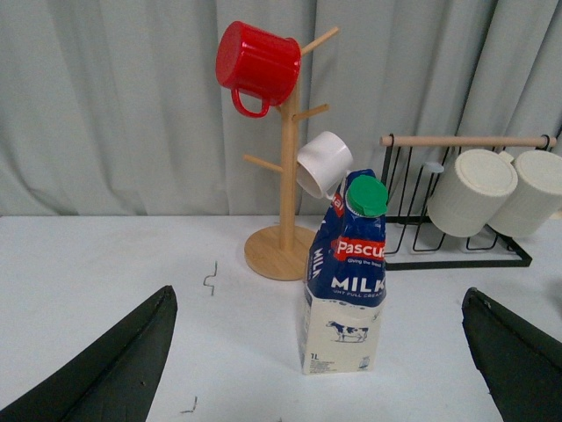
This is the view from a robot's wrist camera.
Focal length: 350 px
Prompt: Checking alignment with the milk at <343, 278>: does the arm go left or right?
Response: Right.

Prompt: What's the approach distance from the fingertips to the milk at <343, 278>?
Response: 0.141 m.

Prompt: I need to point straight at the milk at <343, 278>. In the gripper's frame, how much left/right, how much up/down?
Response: Right by 0.041 m and down by 0.113 m.

